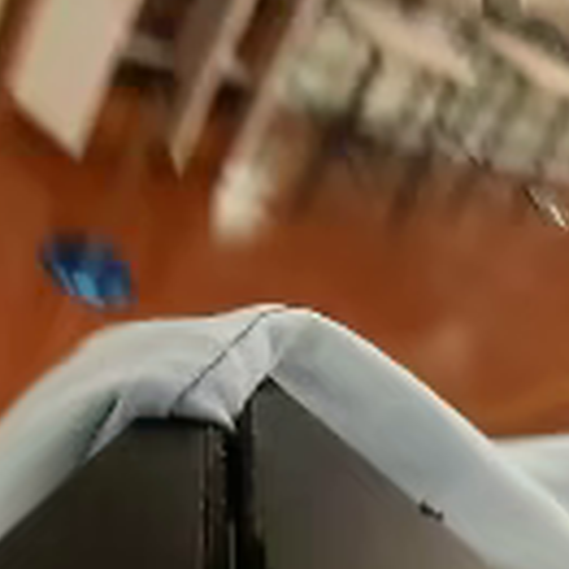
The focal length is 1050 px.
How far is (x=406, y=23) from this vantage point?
3.616 meters

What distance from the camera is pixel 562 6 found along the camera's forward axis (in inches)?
155.70

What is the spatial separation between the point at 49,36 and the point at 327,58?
123.4 cm

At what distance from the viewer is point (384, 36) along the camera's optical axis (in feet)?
11.494

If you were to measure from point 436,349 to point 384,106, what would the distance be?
3.979 feet

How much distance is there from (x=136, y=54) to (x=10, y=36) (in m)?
0.421

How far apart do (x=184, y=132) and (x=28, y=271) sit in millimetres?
966

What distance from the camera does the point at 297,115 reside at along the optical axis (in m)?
3.804

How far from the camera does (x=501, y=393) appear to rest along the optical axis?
3066mm

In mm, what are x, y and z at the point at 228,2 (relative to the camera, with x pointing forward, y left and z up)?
(2988, 163, 818)

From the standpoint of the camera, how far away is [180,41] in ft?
10.193

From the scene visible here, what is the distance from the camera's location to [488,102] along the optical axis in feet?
13.804

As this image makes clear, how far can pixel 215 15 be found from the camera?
3.021 metres

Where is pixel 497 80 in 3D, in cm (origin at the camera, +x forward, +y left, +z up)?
(415.3, -84.5, 81.3)

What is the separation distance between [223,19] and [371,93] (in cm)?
100.3

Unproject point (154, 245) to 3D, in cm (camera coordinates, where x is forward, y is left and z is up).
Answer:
(280.1, 35.1, 10.5)

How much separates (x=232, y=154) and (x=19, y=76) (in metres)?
0.871

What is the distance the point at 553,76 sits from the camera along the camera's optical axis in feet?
13.571
